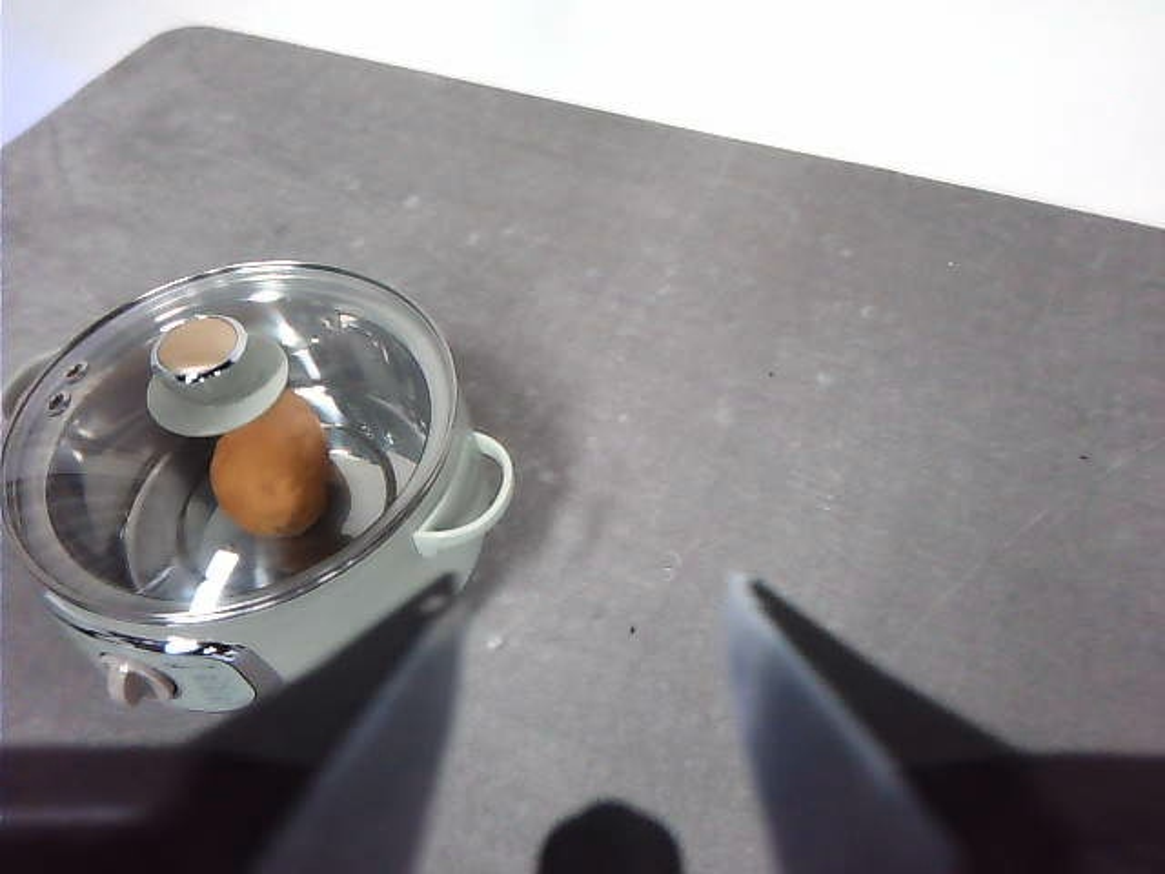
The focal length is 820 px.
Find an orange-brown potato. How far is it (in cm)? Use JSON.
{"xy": [270, 465], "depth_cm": 46.4}
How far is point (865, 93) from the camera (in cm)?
74.5
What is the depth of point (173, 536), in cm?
51.2
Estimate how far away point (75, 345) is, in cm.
45.9
